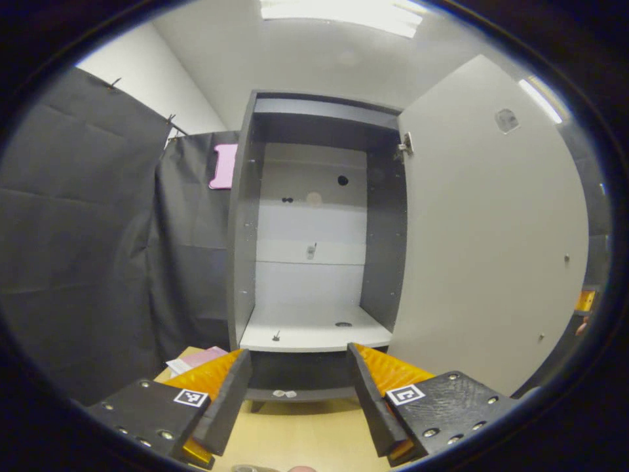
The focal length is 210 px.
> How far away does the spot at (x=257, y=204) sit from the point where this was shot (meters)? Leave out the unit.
0.640
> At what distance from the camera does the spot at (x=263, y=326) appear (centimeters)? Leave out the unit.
49.3
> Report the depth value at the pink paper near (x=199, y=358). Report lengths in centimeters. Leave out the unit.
56.5
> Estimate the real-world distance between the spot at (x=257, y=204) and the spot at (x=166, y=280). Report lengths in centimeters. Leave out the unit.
73.4
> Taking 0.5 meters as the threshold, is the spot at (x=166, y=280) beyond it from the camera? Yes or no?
yes
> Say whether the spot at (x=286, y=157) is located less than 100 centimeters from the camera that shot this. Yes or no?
yes
